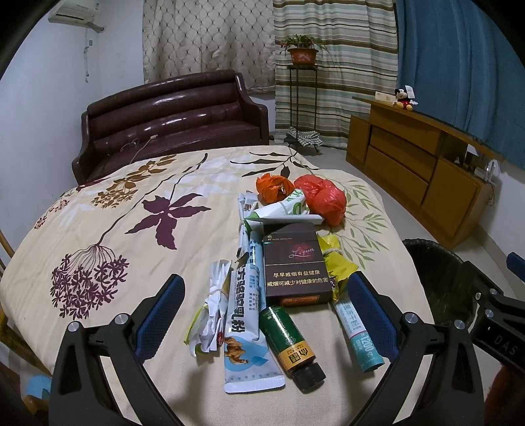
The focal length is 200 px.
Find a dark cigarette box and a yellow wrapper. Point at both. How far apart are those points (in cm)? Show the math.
Dark cigarette box: pixel (296, 274), depth: about 16.5 cm
Yellow wrapper: pixel (340, 268), depth: about 16.2 cm
Difference across the image: about 3.8 cm
Depth difference = 16.5 - 16.2 = 0.3 cm
Distance = sqrt(difference across the image^2 + depth difference^2) = sqrt(3.8^2 + 0.3^2) = 3.8 cm
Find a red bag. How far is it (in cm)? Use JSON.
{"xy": [325, 199], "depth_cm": 23.0}
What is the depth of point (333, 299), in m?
0.153
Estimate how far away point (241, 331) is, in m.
0.125
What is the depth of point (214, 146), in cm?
165.2
